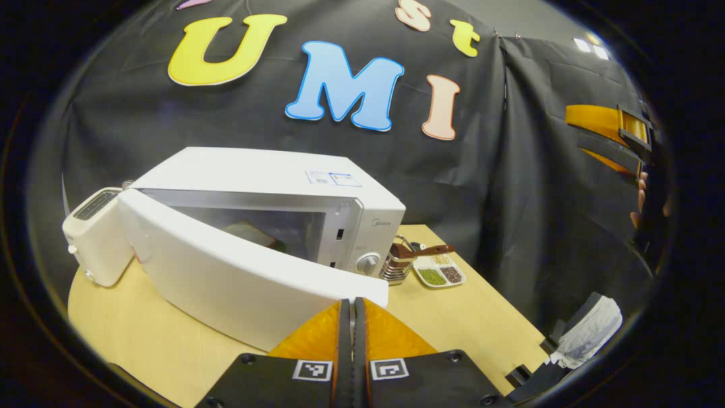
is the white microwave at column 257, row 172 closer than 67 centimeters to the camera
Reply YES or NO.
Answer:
YES
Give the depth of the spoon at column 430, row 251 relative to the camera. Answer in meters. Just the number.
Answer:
0.436
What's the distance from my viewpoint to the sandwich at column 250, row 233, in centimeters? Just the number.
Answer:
44.5
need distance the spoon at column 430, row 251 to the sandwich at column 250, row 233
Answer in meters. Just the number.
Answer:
0.405
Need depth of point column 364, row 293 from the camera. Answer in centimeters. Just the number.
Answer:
14.4
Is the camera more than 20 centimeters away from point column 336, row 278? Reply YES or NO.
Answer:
NO
